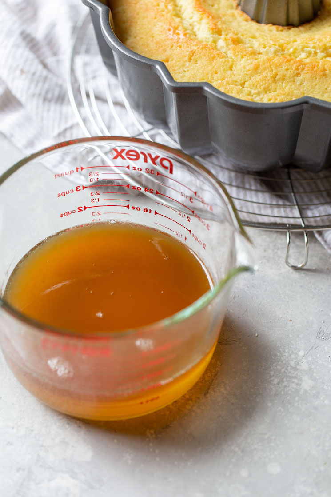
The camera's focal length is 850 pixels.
Give me the depth of the amber liquid. In inches, please. No need to be exact. Tell me briefly.
About 19 inches.
Compared with the cooling rack wire foot, is the measuring cup spout closer to the camera?
yes
i need the depth for the point at column 308, row 301
In inches, please. No need to be exact. Tell me briefly.
Roughly 21 inches from the viewpoint.
What's the depth to the point at column 177, row 286 in inches? No need to be exact. Tell me briefly.
It's 19 inches away.
please estimate depth for the point at column 174, row 65
In inches, please. No need to be exact. Tell me briefly.
I'd say 21 inches.
